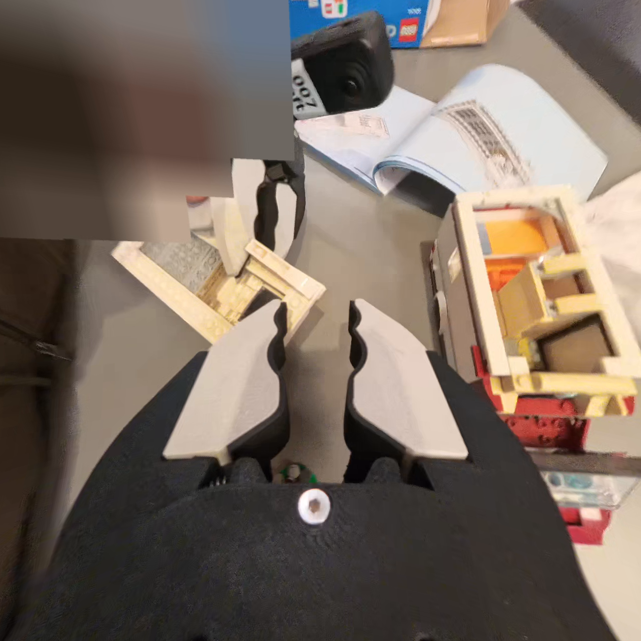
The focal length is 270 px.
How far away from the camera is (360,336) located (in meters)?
0.10

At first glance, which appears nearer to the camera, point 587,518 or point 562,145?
point 587,518

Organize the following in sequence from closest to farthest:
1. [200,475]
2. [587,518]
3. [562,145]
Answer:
[200,475], [587,518], [562,145]

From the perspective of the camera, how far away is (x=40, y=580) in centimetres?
17.9

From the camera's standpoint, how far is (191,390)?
0.08 meters

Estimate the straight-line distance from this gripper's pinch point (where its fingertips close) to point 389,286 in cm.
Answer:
10.1

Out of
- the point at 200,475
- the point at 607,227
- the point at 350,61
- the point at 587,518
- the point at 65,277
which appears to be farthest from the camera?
the point at 65,277

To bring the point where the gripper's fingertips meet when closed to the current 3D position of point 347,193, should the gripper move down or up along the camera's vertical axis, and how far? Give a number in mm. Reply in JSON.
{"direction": "up", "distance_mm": 117}

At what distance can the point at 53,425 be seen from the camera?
21.7cm

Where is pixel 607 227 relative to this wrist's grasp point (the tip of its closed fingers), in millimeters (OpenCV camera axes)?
(206, -58, 48)

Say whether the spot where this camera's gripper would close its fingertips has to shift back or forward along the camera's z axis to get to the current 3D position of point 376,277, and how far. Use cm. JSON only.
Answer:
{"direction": "forward", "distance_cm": 8.4}

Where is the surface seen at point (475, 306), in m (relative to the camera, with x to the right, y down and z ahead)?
(0.082, -0.007, 0.141)

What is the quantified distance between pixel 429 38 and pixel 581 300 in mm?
390

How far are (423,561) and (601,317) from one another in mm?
154

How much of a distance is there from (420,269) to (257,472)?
0.682 feet

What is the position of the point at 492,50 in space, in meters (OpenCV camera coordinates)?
(0.201, -0.316, 0.315)

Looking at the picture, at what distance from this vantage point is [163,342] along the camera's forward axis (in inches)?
9.11

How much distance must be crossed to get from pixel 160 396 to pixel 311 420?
0.13 m

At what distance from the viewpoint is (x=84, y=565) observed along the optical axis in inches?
1.80

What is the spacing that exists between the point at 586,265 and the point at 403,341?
12.0 centimetres

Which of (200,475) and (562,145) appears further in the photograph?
(562,145)

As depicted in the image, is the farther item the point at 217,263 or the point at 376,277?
the point at 376,277

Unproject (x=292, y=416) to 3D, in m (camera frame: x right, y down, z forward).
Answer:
(-0.020, 0.070, 0.197)

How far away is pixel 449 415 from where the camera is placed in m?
0.07

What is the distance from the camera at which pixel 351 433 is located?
0.07 meters

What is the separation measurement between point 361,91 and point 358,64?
16 mm

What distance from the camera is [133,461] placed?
61mm
